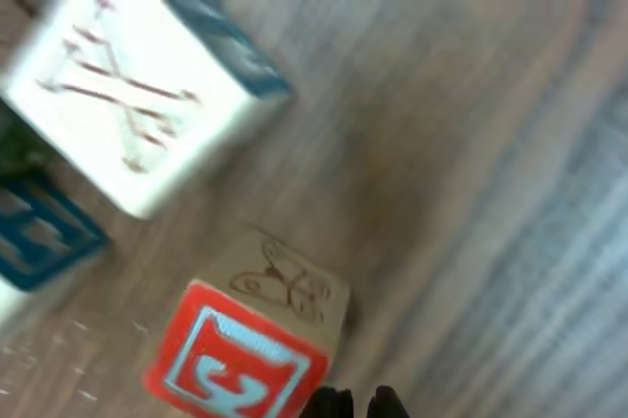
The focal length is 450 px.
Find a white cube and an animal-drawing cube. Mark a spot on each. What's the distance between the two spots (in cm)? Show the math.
White cube: at (142, 84), depth ~ 6.8 cm
Animal-drawing cube: at (251, 340), depth ~ 8.5 cm
Offset across the image ~ 4.4 cm
Depth offset = 8.5 - 6.8 = 1.7 cm
Total distance = sqrt(offset across the image**2 + depth offset**2) = sqrt(4.4**2 + 1.7**2) = 4.7 cm
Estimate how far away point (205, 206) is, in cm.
10.7
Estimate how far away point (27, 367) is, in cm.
13.3
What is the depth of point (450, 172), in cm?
9.7
